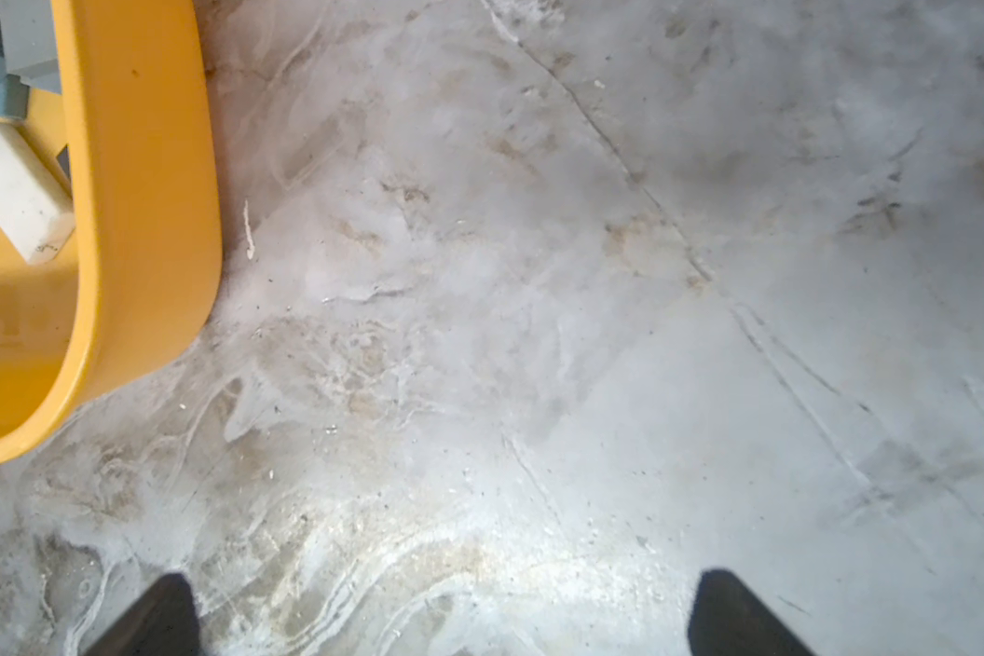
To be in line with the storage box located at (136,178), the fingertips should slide 0.081 m to the left.
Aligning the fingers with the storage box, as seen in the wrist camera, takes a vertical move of 0.031 m up.
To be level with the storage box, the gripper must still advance 0.089 m.
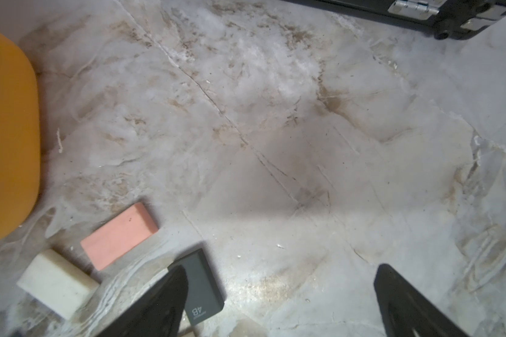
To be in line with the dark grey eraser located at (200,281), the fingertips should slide 0.061 m to the left.
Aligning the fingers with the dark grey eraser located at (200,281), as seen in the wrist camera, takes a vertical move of 0.053 m down.
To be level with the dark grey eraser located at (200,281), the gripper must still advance 0.034 m.
